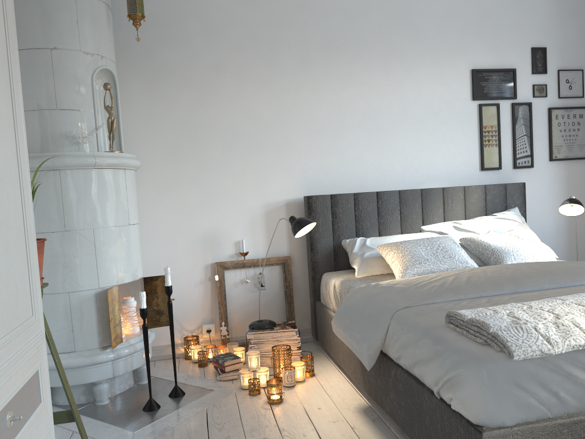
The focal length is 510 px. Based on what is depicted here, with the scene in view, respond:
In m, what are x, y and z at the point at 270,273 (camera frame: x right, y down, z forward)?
(-0.16, 0.32, 3.59)

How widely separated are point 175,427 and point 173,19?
2.54 m

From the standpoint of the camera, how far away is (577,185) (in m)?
4.05

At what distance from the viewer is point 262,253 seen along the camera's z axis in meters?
3.58

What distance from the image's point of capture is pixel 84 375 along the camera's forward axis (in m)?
2.63

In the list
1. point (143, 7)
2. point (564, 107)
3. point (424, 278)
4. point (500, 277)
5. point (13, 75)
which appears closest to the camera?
point (13, 75)

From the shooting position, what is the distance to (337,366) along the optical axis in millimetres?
3101

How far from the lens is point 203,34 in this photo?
342 cm

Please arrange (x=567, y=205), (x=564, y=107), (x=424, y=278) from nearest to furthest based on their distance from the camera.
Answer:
(x=424, y=278), (x=567, y=205), (x=564, y=107)

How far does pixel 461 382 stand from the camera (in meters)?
1.60

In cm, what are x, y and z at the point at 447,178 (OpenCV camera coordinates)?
(117, -38, 383)

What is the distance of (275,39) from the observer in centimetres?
351

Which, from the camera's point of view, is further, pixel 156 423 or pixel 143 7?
pixel 143 7

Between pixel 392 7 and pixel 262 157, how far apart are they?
145 cm

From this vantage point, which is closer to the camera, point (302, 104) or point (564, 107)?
point (302, 104)

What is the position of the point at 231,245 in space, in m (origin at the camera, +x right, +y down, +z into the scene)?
(-0.42, 0.12, 3.53)

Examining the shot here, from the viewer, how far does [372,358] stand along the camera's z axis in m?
2.22

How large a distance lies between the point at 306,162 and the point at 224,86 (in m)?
0.76

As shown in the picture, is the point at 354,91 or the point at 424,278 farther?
the point at 354,91

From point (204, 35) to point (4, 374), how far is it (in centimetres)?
297

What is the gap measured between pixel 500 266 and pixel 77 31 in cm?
254

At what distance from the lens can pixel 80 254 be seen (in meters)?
2.62

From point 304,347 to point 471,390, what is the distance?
6.71 feet
